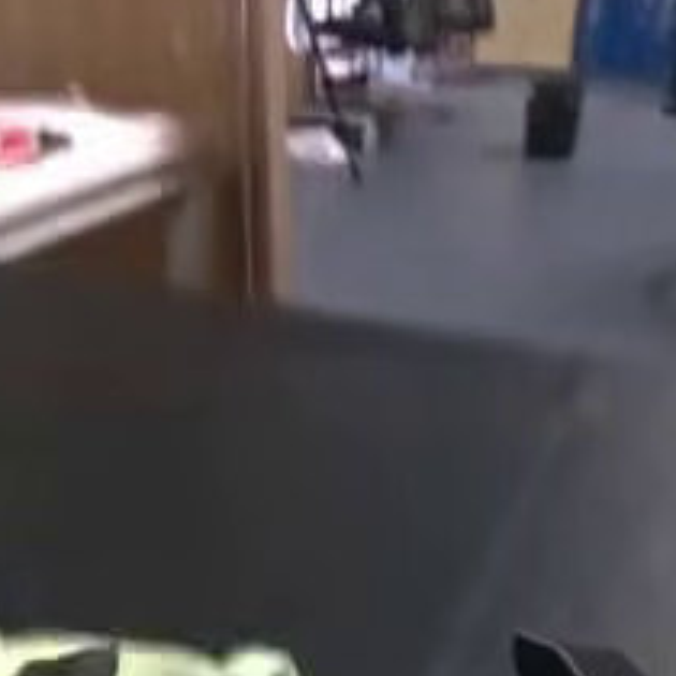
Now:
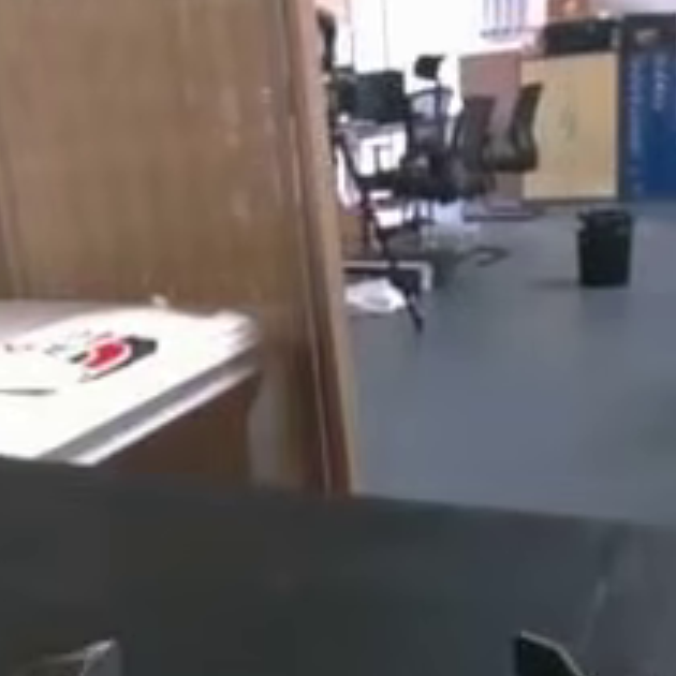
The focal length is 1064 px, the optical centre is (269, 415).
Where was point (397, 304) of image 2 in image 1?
[338, 157]
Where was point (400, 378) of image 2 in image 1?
[336, 230]
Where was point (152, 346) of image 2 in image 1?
[66, 142]
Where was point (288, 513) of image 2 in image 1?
[202, 320]
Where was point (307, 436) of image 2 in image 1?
[233, 265]
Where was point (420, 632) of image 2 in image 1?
[346, 457]
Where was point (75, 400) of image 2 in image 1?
out of view
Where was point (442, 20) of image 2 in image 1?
out of view
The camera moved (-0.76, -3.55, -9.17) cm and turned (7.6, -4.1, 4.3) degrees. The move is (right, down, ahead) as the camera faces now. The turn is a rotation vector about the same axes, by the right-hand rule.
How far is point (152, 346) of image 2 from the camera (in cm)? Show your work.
In image 1: (66, 142)
Lens distortion: small
Without the rotation = (66, 142) rotated by (-7.6, 4.1, -4.3) degrees = (134, 303)
Parallax in y = 303 - 346 = -43 px
Pixels from centre = 303 - 415 = -112 px
Depth = (focal length * move down - pixels from centre * move ahead) / parallax = (1064 * (-3.55) - (-112) * (-9.17)) / (-43) = (-3777.2 - 1027.04) / (-43) = -4804.24 / (-43) = 111.7 cm
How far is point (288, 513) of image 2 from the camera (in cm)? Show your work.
In image 1: (202, 320)
Lens distortion: small
Without the rotation = (202, 320) rotated by (-7.6, 4.1, -4.3) degrees = (277, 464)
Parallax in y = 464 - 513 = -49 px
Pixels from centre = 464 - 415 = 49 px
Depth = (focal length * move down - pixels from centre * move ahead) / parallax = (1064 * (-3.55) - 49 * (-9.17)) / (-49) = (-3777.2 - (-449.33)) / (-49) = -3327.87 / (-49) = 67.9 cm
